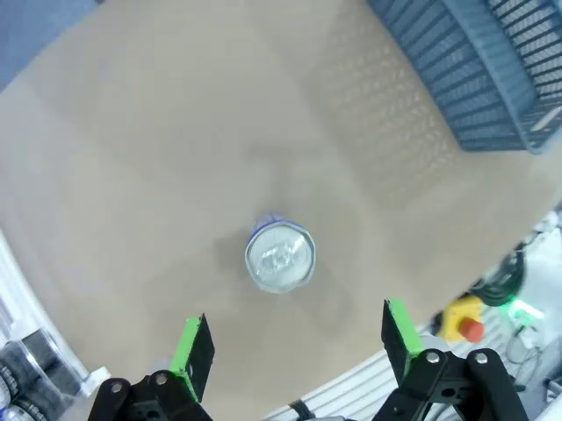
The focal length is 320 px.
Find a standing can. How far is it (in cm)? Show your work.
Location: (281, 257)
Endpoints: (271, 292), (289, 221)
Span in the image = √((289 - 271)² + (292 - 221)²) = 73 px
Physical span ≈ 5.4 cm
Depth = focal length × physical span / span in the image = 320 × 5.4 / 73 = 23.7 cm
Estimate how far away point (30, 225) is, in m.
0.331
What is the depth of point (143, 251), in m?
0.345
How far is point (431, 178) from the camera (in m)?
0.359
